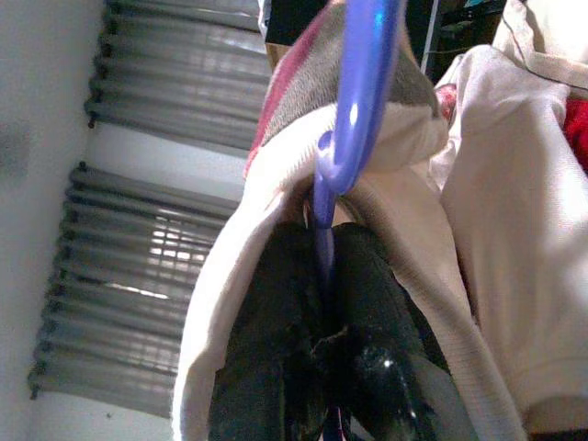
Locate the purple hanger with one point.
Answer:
(354, 101)

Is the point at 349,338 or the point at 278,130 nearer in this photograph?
the point at 349,338

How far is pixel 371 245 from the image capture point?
79mm

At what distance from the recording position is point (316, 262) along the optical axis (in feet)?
0.243

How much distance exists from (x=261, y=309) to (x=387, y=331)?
0.021 metres

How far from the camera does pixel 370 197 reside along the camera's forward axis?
91 mm

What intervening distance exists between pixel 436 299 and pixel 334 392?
6.0 cm

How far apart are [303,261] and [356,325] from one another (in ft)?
0.052

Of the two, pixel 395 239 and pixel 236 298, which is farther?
pixel 395 239

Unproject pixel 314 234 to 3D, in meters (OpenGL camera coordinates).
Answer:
(0.004, -0.003, -0.077)

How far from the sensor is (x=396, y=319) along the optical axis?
0.202ft

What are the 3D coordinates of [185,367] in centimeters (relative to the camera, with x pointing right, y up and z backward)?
(-2.1, -2.8, -7.0)

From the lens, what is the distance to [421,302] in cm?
9.9

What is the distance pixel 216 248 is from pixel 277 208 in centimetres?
1.5

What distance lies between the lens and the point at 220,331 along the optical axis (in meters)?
0.064

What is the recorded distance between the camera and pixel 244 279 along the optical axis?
67mm

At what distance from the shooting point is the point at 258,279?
0.221 feet
